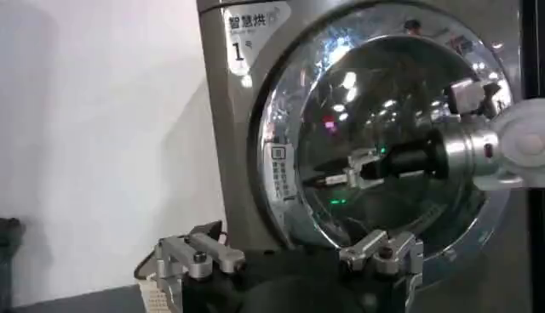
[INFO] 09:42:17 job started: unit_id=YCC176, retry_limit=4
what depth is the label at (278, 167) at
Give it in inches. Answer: 20.5 inches
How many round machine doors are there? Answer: Just one.
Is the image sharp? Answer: No, it looks somewhat soft and blurry, with bright light reflections on the glass.
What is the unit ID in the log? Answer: YCC176
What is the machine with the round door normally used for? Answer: It is normally used for washing or drying clothes.
